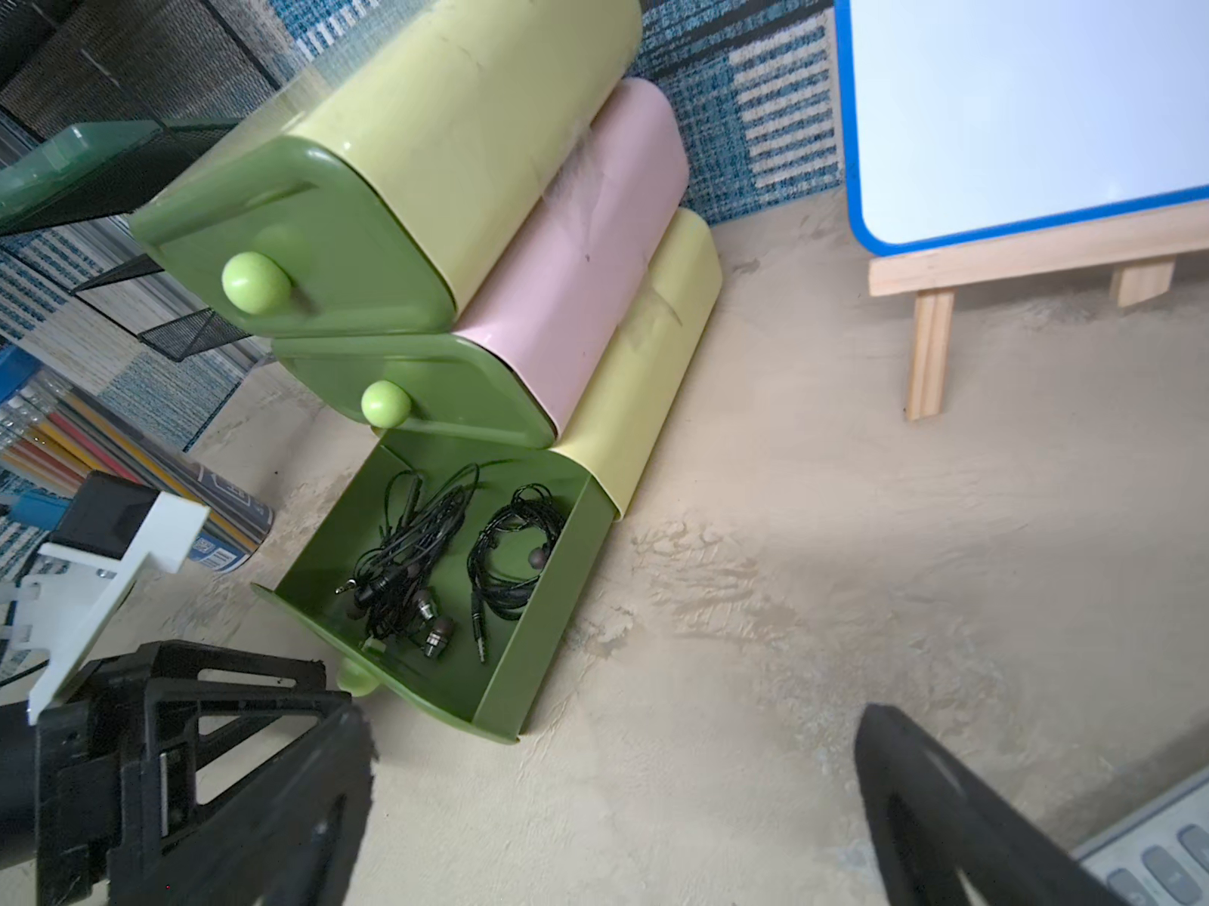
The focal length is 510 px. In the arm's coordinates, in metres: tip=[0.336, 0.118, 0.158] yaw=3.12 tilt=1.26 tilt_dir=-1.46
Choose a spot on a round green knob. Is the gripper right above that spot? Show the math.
Round green knob: pixel (255, 281)
Going straight down, the gripper lands at: (774, 862)
Gap right in the picture ≈ -0.143 m
Gap up in the picture ≈ 0.164 m
Picture right, in the arm's axes = (cos(yaw), sin(yaw)) = (cos(3.12), sin(3.12)) = (-1.000, 0.022)
Picture up, in the arm's axes = (-sin(yaw), cos(yaw)) = (-0.022, -1.000)
Move = gap right × picture right + gap up × picture up = -0.143 × (-1.000, 0.022) + 0.164 × (-0.022, -1.000) = (0.139, -0.167) m
New position = tip + move = (0.336, 0.118) + (0.139, -0.167) = (0.475, -0.049) m
Distance to move = √(0.139² + (-0.167)²) = 0.217 m
Lined up (within 0.02 m)? 0.217 ≥ 0.02, so no
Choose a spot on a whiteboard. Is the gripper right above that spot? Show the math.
Whiteboard: pixel (1030, 115)
Going straight down, the gripper lands at: (774, 862)
Gap right in the picture ≈ 0.158 m
Gap up in the picture ≈ 0.185 m
Picture right, in the arm's axes = (cos(yaw), sin(yaw)) = (cos(3.12), sin(3.12)) = (-1.000, 0.022)
Picture up, in the arm's axes = (-sin(yaw), cos(yaw)) = (-0.022, -1.000)
Move = gap right × picture right + gap up × picture up = 0.158 × (-1.000, 0.022) + 0.185 × (-0.022, -1.000) = (-0.162, -0.182) m
New position = tip + move = (0.336, 0.118) + (-0.162, -0.182) = (0.174, -0.064) m
Distance to move = √((-0.162)² + (-0.182)²) = 0.244 m
Lined up (within 0.02 m)? 0.244 ≥ 0.02, so no
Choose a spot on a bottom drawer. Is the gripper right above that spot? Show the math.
Bottom drawer: pixel (446, 681)
Going straight down, the gripper lands at: (774, 862)
Gap right in the picture ≈ -0.172 m
Gap up in the picture ≈ 0.086 m
Picture right, in the arm's axes = (cos(yaw), sin(yaw)) = (cos(3.12), sin(3.12)) = (-1.000, 0.022)
Picture up, in the arm's axes = (-sin(yaw), cos(yaw)) = (-0.022, -1.000)
Move = gap right × picture right + gap up × picture up = -0.172 × (-1.000, 0.022) + 0.086 × (-0.022, -1.000) = (0.170, -0.090) m
New position = tip + move = (0.336, 0.118) + (0.170, -0.090) = (0.506, 0.028) m
Distance to move = √(0.170² + (-0.090)²) = 0.192 m
Lined up (within 0.02 m)? 0.192 ≥ 0.02, so no
